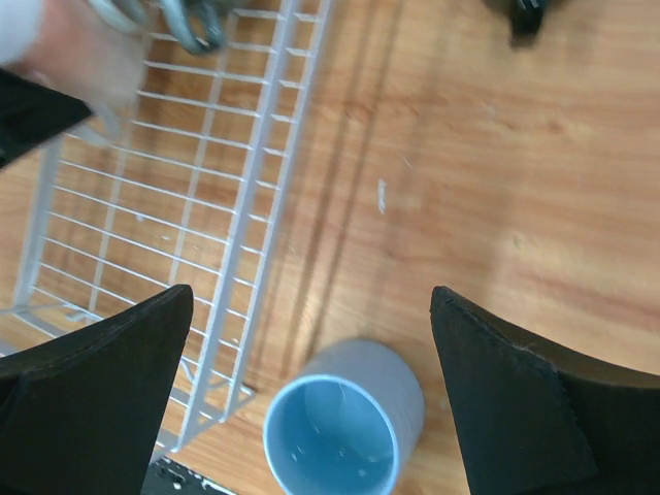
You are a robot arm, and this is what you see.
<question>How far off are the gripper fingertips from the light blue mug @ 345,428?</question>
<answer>22.6cm</answer>
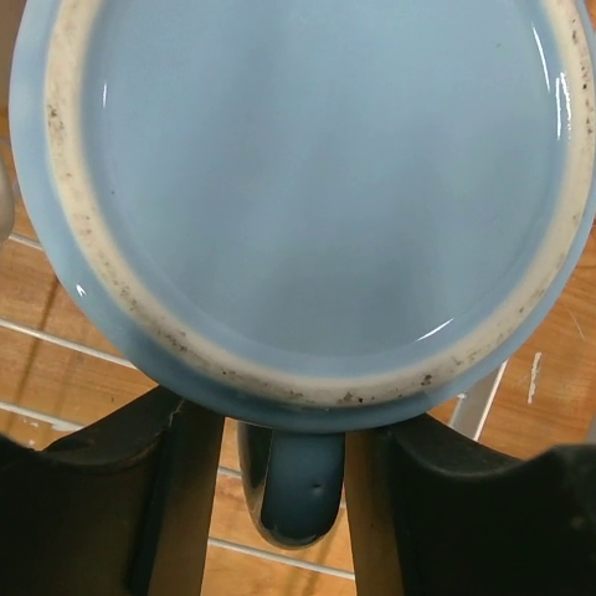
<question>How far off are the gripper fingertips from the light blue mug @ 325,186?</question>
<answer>8.0cm</answer>
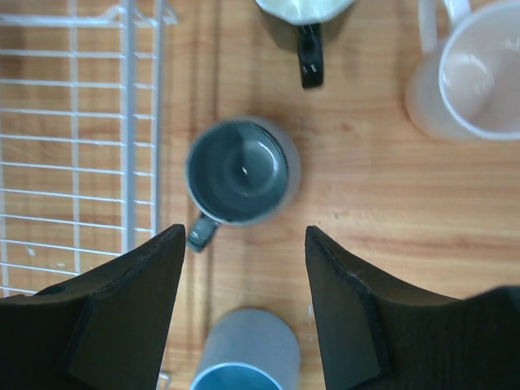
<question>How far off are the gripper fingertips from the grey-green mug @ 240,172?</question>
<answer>17.8cm</answer>
